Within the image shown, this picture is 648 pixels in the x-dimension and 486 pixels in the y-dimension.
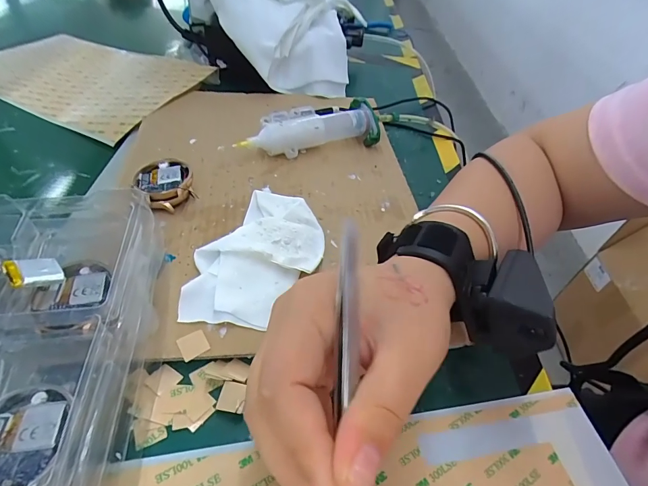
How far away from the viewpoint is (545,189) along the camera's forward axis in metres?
0.295

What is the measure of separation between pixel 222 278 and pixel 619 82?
262.9 centimetres

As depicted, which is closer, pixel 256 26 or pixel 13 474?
pixel 13 474

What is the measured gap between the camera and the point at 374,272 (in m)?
0.166

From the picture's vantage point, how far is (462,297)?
0.200 m

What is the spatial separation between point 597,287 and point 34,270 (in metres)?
1.178

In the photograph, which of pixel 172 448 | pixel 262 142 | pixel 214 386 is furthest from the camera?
pixel 262 142

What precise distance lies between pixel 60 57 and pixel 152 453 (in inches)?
21.29

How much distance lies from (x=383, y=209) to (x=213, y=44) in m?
0.322

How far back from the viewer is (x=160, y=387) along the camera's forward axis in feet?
0.682

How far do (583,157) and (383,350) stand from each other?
0.245m

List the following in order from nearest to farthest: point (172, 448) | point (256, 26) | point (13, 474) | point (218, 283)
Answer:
point (13, 474) → point (172, 448) → point (218, 283) → point (256, 26)

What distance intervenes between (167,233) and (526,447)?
26.5 centimetres

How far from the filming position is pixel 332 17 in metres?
0.460

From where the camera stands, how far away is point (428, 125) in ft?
1.384

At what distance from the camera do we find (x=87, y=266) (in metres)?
0.219

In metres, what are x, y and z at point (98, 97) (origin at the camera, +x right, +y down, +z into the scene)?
(-0.257, -0.166, 0.428)

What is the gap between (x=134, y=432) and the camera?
192 mm

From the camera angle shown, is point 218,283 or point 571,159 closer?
point 218,283

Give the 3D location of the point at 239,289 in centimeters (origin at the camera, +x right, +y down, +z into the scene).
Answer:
(-5.5, 3.0, 24.3)

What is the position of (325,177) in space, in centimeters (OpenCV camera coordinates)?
(0.2, -5.9, 33.7)

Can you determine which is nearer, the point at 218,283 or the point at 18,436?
the point at 18,436

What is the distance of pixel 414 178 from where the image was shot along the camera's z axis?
370mm
